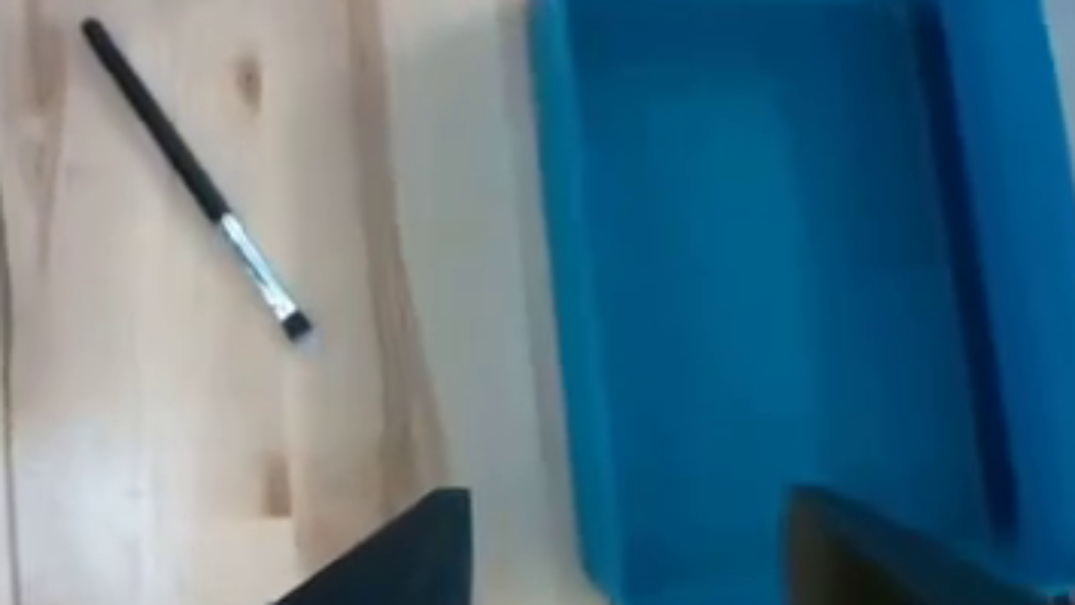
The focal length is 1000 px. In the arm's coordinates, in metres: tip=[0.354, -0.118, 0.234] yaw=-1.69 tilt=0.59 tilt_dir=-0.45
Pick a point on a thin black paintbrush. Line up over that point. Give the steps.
Thin black paintbrush: at (113, 59)
Where the gripper would land: (440, 558)
Error right in the image ≈ -0.117 m
Error up in the image ≈ 0.166 m
Image right, in the arm's axes = (cos(yaw), sin(yaw)) = (cos(-1.69), sin(-1.69)) = (-0.119, -0.993)
Image up, in the arm's axes = (-sin(yaw), cos(yaw)) = (0.993, -0.119)
Move = error right × image right + error up × image up = -0.117 × (-0.119, -0.993) + 0.166 × (0.993, -0.119) = (0.179, 0.096) m
Target = tip + move = (0.354, -0.118) + (0.179, 0.096) = (0.533, -0.022) m
Distance to move = √(0.179² + 0.096²) = 0.203 m
Lined up already (within 0.02 m)? 0.203 ≥ 0.02, so no
